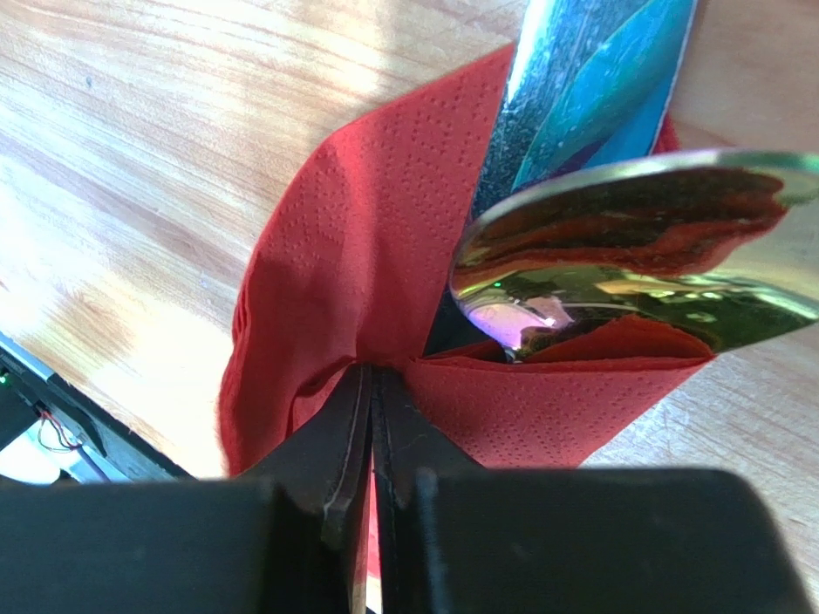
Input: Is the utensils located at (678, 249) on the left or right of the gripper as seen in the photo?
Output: right
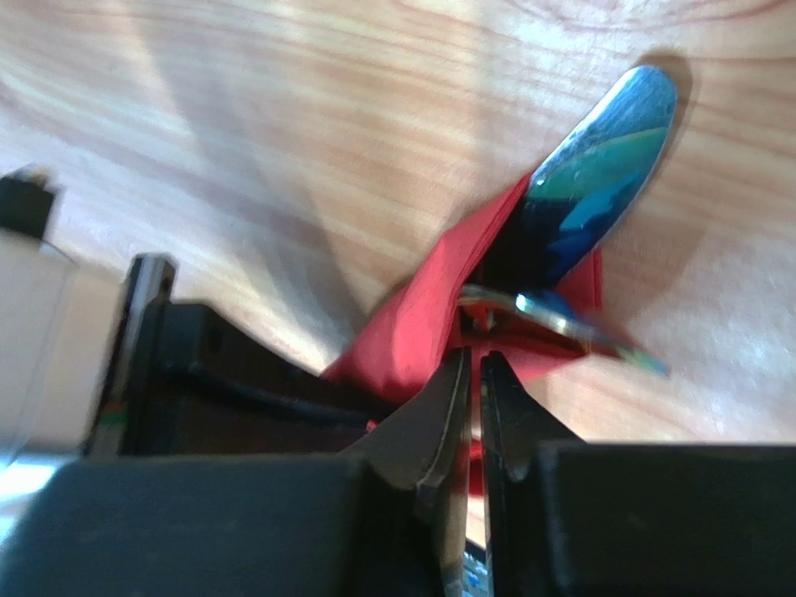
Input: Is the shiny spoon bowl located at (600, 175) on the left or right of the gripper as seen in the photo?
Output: right
